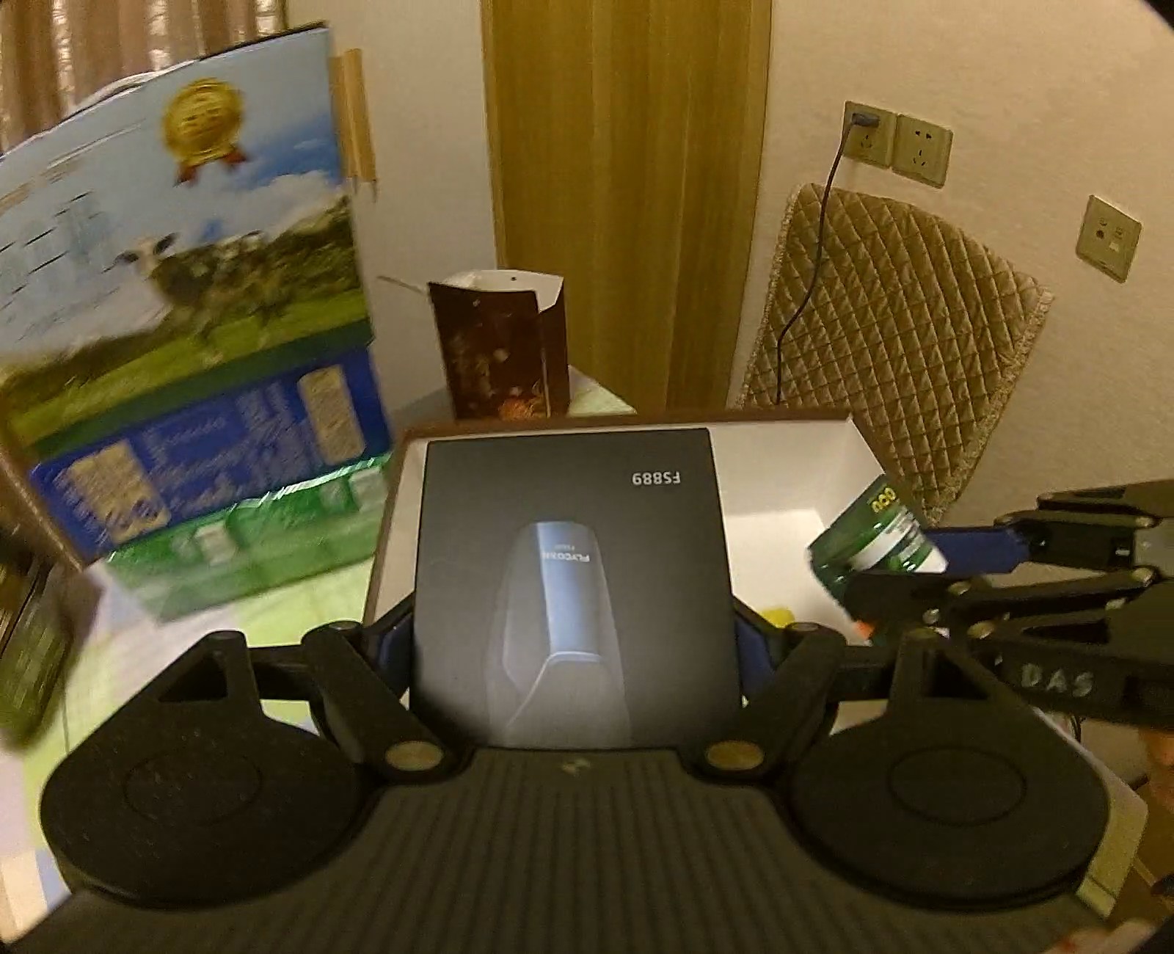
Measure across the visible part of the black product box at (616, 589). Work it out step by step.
Real span ~ 6.9 cm
Endpoints: (415, 598), (729, 585)
Apparent span = sqrt((729 - 415)**2 + (598 - 585)**2) = 314 px
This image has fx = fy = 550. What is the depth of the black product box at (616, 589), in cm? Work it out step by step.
Depth = focal length * real span / apparent span = 550 * 6.9 / 314 = 12.1 cm
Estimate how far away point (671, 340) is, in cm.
84.7
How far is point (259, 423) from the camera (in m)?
0.315
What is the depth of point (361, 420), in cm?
35.3
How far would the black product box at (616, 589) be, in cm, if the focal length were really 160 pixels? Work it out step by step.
Depth = focal length * real span / apparent span = 160 * 6.9 / 314 = 3.5 cm
